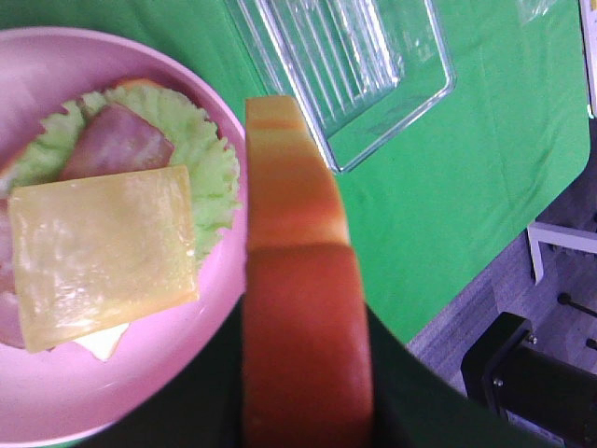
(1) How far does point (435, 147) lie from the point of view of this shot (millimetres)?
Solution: Depth: 423mm.
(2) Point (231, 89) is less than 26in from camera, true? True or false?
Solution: True
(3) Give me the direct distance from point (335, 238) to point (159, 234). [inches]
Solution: Looks like 7.7in.
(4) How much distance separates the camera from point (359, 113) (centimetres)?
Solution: Roughly 36.3cm.
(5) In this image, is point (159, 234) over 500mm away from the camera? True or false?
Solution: False
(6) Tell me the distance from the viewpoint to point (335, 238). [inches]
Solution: 3.1in from the camera.
